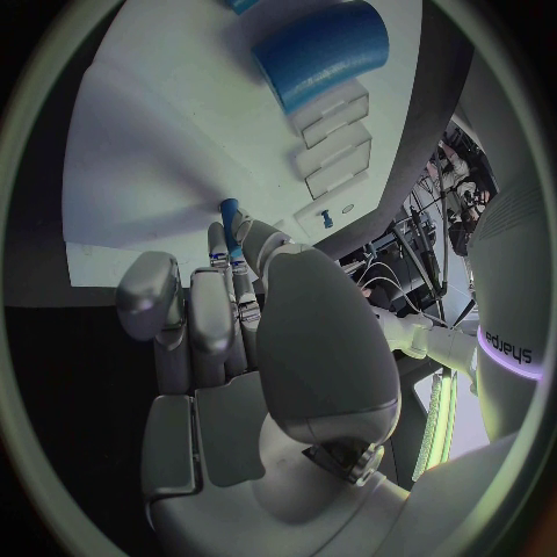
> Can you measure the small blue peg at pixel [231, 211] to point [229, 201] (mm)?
10 mm
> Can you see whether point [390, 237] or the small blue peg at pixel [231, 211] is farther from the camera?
point [390, 237]
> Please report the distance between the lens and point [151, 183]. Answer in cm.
8.3 cm
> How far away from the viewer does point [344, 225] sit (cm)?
30.9 cm
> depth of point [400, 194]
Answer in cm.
28.0 cm
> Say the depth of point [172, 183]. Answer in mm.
94 mm
